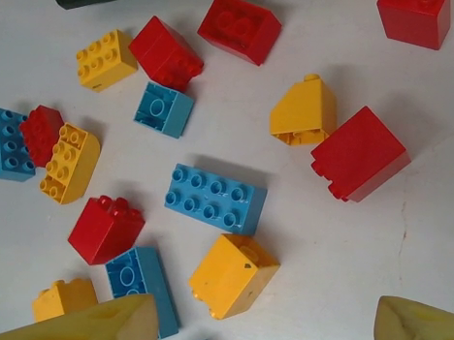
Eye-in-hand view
Is this statement true or false: the yellow brick at 232,275 is not to the left of the red cube at 359,153? false
For someone standing behind the camera and facing the same way, is the yellow brick at 232,275 to their left or right of the red cube at 359,153? left
